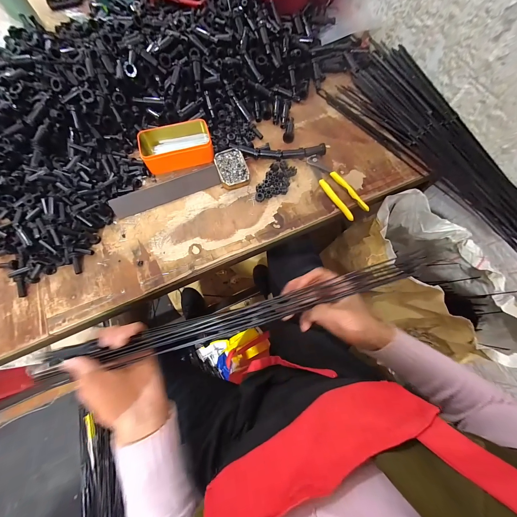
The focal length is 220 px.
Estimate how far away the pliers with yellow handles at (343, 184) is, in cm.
46.7
